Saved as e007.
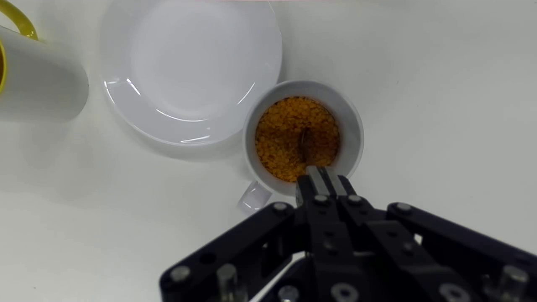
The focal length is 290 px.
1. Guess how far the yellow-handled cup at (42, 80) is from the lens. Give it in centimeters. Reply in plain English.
The depth is 25.0 centimeters.
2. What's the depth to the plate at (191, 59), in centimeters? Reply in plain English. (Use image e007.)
About 30.4 centimeters from the camera.
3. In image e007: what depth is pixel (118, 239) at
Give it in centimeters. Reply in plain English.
About 31.6 centimeters.
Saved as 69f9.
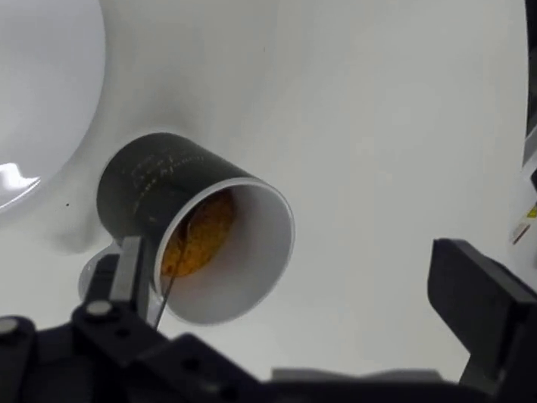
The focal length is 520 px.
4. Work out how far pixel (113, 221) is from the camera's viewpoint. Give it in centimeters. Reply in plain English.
It's 31.0 centimeters away.
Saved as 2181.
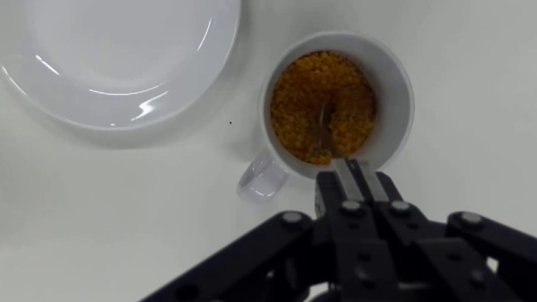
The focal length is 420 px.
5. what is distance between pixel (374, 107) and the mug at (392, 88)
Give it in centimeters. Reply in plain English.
About 2.2 centimeters.
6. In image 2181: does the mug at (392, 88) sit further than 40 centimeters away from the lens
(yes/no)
no
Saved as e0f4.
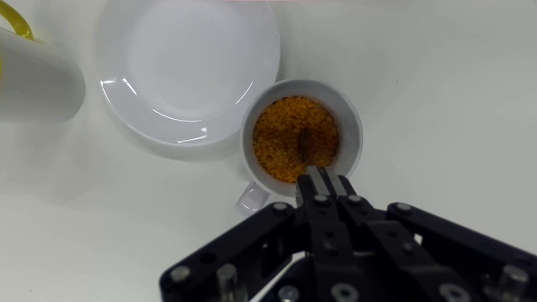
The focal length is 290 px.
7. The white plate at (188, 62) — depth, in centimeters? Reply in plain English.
30.2 centimeters or so.
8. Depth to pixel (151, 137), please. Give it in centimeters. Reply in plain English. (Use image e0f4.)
It's roughly 29.7 centimeters from the lens.
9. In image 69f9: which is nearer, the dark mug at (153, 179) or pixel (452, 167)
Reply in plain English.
It looks like the dark mug at (153, 179) is nearer.
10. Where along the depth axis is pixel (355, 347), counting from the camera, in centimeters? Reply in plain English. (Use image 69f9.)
56.4 centimeters from the camera.
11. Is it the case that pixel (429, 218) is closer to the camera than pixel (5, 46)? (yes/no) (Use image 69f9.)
no
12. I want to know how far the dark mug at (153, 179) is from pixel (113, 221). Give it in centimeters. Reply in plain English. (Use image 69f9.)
Straight line: 4.6 centimeters.
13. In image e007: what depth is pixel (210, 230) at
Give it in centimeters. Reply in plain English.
Looks like 31.2 centimeters.
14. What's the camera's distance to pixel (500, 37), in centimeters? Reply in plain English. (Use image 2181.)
Maybe 32.9 centimeters.
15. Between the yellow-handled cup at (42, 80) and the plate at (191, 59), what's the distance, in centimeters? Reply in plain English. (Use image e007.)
It comes to 13.3 centimeters.
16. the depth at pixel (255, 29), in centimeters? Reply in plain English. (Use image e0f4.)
Pixel (255, 29) sits about 29.4 centimeters away.
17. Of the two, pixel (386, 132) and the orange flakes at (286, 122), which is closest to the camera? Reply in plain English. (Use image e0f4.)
That's the orange flakes at (286, 122).
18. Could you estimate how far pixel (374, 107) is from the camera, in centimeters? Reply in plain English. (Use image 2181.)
Around 27.0 centimeters.
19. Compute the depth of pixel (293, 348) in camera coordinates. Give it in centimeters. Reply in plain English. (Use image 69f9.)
Looks like 50.5 centimeters.
